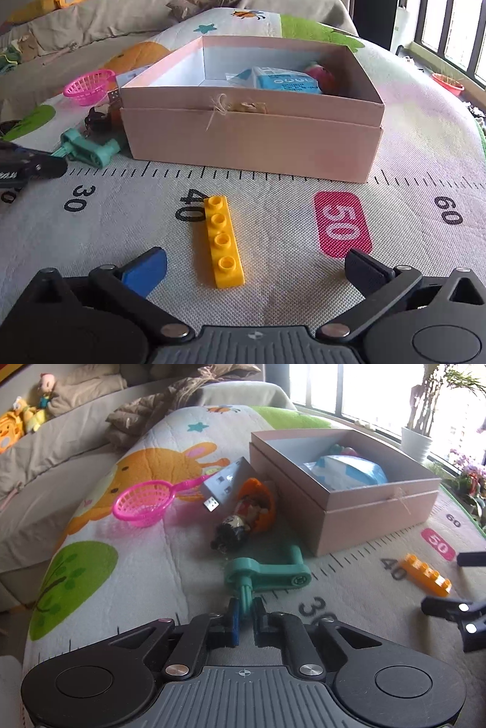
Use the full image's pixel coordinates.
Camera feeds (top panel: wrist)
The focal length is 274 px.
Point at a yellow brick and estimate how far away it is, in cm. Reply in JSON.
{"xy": [224, 241], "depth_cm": 15.4}
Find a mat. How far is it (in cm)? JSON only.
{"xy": [416, 231], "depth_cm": 16.9}
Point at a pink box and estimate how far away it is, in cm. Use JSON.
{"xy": [252, 122], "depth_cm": 18.8}
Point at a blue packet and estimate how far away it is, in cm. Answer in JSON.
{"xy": [281, 80], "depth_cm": 24.6}
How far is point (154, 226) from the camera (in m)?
0.17
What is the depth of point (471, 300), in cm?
6.3
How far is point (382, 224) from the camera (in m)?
0.18
